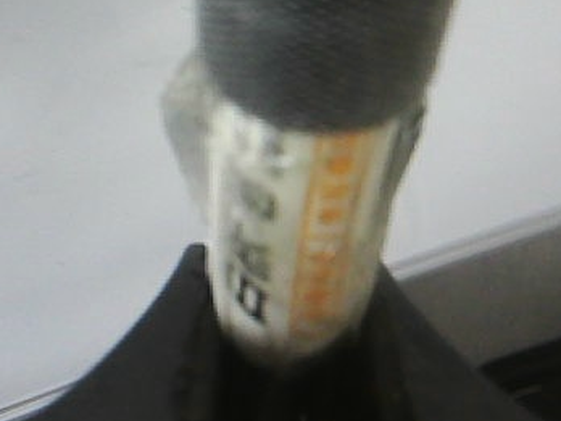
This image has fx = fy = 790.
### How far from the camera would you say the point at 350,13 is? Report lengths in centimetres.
roughly 6.7 cm

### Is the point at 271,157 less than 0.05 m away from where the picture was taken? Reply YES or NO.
NO

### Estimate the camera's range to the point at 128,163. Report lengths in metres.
roughly 0.233 m

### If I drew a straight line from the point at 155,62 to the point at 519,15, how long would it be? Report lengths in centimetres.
roughly 10.3 cm

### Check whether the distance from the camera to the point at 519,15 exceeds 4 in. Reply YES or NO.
YES

